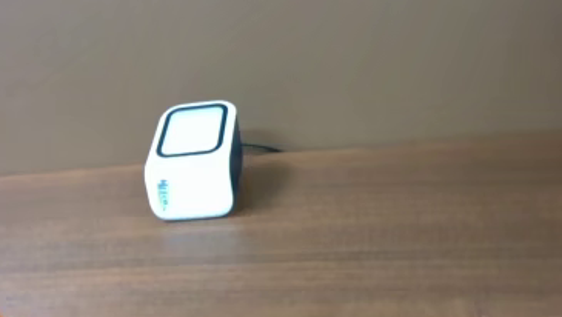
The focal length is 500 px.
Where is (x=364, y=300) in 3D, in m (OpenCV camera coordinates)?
(0.063, 0.107, 0.370)

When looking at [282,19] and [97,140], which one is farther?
[97,140]

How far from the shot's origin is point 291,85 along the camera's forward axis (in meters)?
0.608

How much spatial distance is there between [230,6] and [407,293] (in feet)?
1.233

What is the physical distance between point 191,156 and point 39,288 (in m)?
0.184

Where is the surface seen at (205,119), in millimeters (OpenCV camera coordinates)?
(-82, -43, 553)

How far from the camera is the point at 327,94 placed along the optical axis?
60.6 centimetres

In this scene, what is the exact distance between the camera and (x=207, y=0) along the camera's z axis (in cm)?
57.8

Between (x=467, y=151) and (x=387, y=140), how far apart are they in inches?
3.88

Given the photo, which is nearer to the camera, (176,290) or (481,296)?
(481,296)

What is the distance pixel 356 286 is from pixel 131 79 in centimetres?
40.0

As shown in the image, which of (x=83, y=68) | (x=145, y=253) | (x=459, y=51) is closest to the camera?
(x=145, y=253)

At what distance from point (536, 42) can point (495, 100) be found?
77mm

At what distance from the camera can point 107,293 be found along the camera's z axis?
1.408 ft

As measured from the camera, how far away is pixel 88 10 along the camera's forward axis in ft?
1.972

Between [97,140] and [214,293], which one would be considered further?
[97,140]

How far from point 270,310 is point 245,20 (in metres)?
0.344

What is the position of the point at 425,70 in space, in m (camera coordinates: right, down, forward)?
(0.169, -0.103, 0.578)

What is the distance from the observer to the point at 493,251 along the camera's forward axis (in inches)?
15.74

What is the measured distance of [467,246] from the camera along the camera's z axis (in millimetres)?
411

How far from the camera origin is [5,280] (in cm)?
46.9

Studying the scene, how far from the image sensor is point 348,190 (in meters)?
0.528

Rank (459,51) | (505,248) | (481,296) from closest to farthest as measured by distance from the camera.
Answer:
(481,296), (505,248), (459,51)
